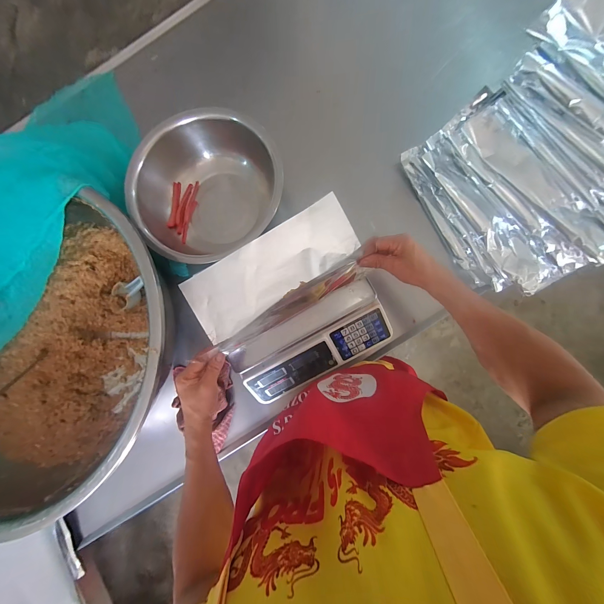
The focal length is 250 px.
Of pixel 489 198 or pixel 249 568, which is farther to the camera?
pixel 489 198

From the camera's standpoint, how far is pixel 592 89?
0.401 m

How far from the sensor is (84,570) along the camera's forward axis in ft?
1.876

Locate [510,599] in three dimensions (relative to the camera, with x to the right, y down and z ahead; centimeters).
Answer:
(10.3, 14.8, 12.6)

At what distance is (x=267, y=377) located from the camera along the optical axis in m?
0.526

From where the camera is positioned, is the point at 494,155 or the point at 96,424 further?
the point at 96,424

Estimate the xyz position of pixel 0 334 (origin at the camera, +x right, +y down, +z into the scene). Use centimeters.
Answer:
(-65.0, 6.9, 54.7)

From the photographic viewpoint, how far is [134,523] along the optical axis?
4.497ft

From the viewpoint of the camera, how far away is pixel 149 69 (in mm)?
717

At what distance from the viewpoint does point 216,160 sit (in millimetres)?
619

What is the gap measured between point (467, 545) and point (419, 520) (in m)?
0.028

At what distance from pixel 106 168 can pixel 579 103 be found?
87.0cm

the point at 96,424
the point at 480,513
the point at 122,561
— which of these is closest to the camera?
the point at 480,513

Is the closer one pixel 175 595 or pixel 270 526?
pixel 270 526

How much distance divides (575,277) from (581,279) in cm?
3.7

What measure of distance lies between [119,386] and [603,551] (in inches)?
30.70

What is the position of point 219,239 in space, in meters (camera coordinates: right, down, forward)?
(-0.211, -0.161, 0.650)

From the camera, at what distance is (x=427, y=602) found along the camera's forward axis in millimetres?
135

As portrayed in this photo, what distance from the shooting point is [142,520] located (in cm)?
138.6

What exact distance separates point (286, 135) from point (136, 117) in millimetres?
409

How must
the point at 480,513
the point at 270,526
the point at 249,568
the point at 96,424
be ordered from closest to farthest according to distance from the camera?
the point at 480,513 < the point at 249,568 < the point at 270,526 < the point at 96,424

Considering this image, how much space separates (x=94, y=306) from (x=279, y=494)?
0.614 m

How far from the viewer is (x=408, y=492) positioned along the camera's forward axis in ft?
0.619
